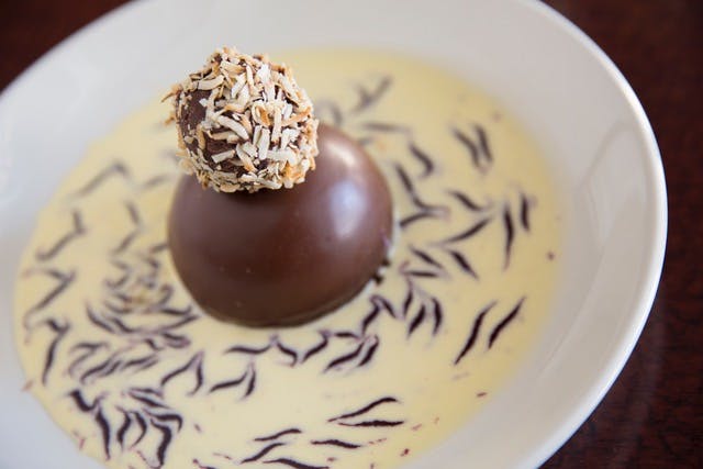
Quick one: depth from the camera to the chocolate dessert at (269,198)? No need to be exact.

about 450 mm

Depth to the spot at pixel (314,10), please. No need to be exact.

about 545 mm

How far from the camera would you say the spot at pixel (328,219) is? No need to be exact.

about 453 mm

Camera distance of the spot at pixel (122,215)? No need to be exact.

about 507 mm

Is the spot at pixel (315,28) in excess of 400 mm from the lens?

yes

